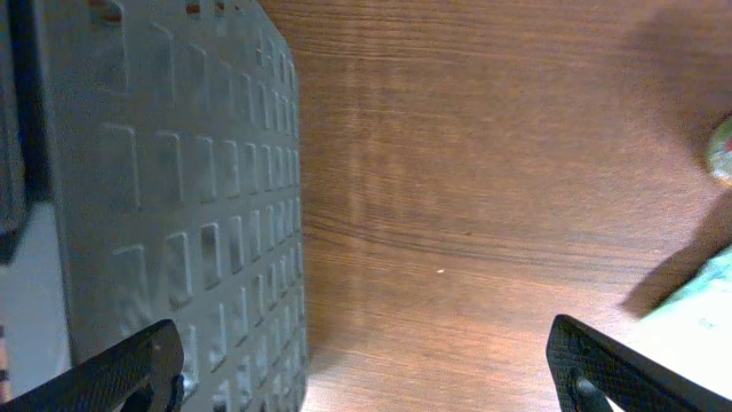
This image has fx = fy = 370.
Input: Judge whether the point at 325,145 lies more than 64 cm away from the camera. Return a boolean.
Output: false
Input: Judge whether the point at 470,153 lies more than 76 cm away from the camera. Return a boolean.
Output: false
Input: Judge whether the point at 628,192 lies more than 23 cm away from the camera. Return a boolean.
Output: true
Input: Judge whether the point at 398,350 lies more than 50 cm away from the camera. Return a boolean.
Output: false
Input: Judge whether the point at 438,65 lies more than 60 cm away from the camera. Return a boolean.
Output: false
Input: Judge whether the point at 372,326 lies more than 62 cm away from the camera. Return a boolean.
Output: false
